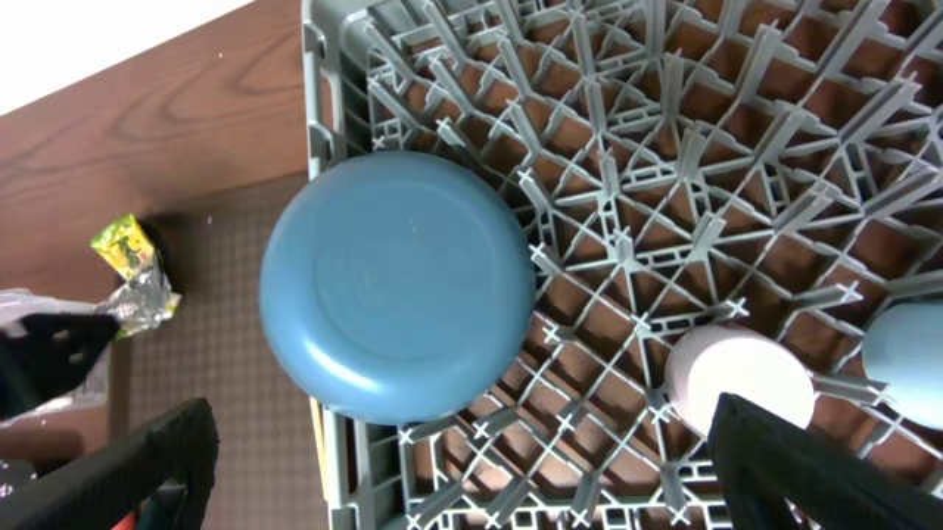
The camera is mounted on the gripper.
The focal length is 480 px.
Tell me how wide the blue plate seen at <398, 280> is.
Answer: 18.0 cm
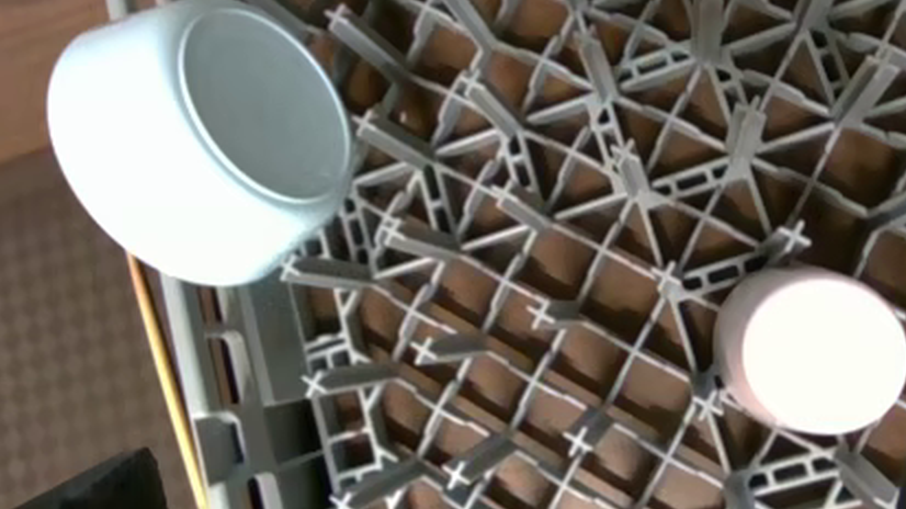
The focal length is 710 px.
Tell me how wide the white bowl seen at <196, 110> is.
Answer: 11.0 cm
